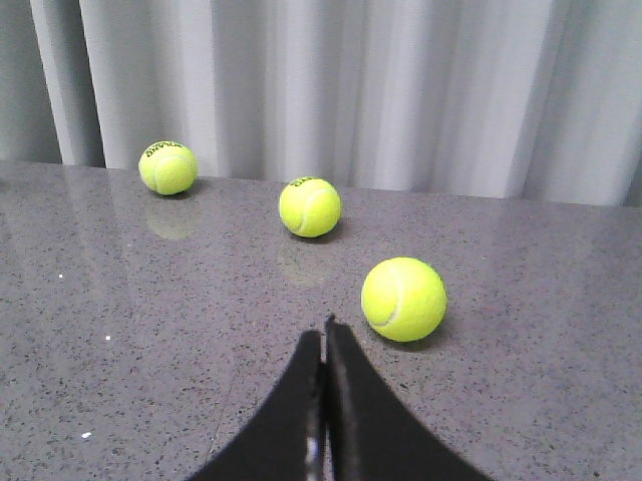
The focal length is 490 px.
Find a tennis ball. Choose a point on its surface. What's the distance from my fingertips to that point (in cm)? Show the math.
Where the fingertips would meet: pixel (330, 364), depth ≈ 11.7 cm
Tennis ball: pixel (404, 301), depth ≈ 36.6 cm
Forward = object depth − fingertip depth = 36.6 − 11.7 = 24.9 cm
Right of the fingertips ≈ 6.1 cm
Down from the fingertips ≈ 2.2 cm
Distance = √(forward² + right² + down²) = √(24.9² + 6.1² + 2.2²) = 25.7 cm
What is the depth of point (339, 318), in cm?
42.3
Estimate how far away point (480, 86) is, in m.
0.630
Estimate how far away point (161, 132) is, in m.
0.707
